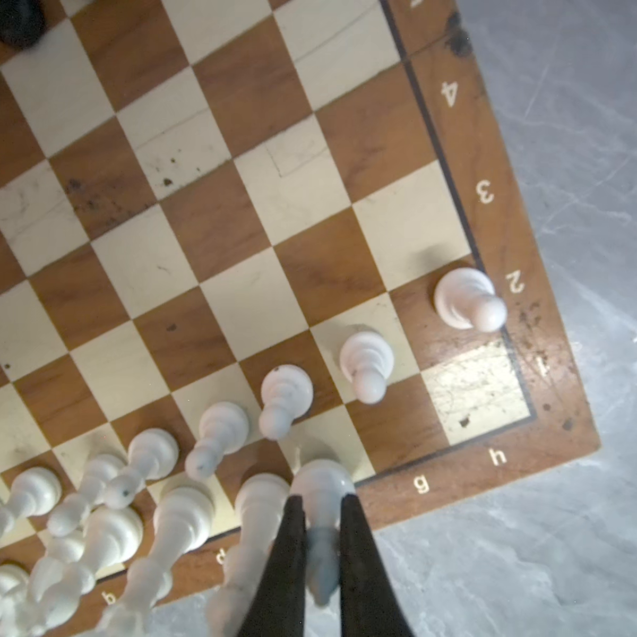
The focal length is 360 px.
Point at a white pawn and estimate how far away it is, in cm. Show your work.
Location: (225, 419)
Edge pixels: (185, 464), (243, 410)
Apparent size = √((243 - 185)² + (464 - 410)²) = 79 px
Real size ≈ 2.3 cm
Distance = focal length · real size / apparent size = 360 · 2.3 / 79 = 10.5 cm
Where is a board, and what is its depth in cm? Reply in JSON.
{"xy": [207, 191], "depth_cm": 10.4}
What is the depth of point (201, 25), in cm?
9.6
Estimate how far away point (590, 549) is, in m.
0.134
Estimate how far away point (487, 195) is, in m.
0.098
